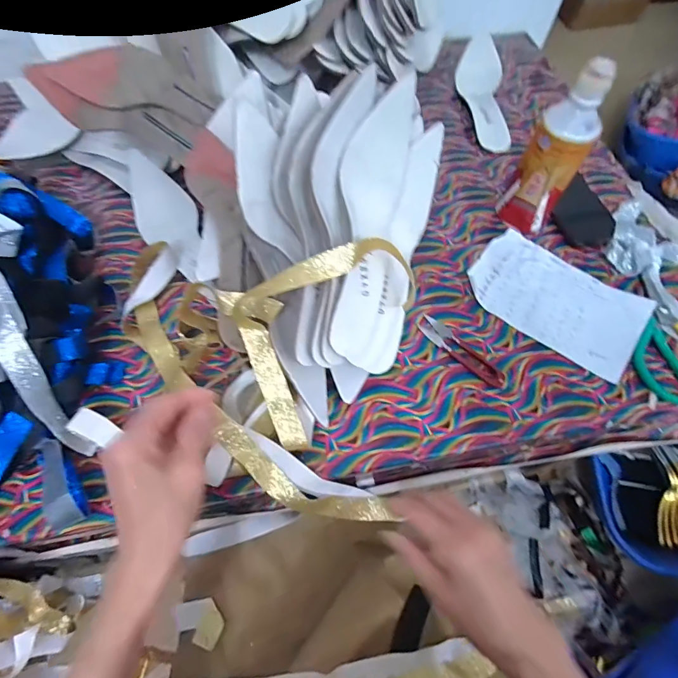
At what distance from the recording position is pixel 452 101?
71.8cm

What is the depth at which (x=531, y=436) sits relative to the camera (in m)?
0.419

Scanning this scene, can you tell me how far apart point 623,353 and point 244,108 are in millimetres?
487

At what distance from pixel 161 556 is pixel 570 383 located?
0.436m

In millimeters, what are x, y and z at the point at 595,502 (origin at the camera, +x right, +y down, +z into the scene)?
(672, 430, 1036)

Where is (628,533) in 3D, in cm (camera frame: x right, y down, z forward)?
(72.3, 48.6, 98.5)

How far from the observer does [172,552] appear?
264 millimetres

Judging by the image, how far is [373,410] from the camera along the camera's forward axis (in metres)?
0.430

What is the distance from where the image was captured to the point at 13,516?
1.231 feet

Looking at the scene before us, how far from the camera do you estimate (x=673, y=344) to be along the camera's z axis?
1.562ft

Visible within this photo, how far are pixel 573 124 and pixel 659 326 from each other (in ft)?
0.865

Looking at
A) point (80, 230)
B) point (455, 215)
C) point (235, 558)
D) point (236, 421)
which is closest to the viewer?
point (236, 421)

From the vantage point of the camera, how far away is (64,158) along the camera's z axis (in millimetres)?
607

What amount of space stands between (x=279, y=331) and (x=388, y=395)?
141 mm

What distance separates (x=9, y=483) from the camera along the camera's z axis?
38.7 centimetres

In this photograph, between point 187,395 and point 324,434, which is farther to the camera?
point 324,434

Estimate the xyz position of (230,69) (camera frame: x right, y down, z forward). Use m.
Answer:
(-0.142, -0.355, 0.520)

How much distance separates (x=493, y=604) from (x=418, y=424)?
0.561 feet

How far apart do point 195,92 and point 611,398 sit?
1.998 ft

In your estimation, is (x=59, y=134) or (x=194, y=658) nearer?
(x=194, y=658)

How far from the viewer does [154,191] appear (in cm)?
52.6

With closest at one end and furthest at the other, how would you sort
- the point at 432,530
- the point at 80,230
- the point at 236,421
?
the point at 432,530
the point at 236,421
the point at 80,230

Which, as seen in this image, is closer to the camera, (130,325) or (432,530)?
(432,530)
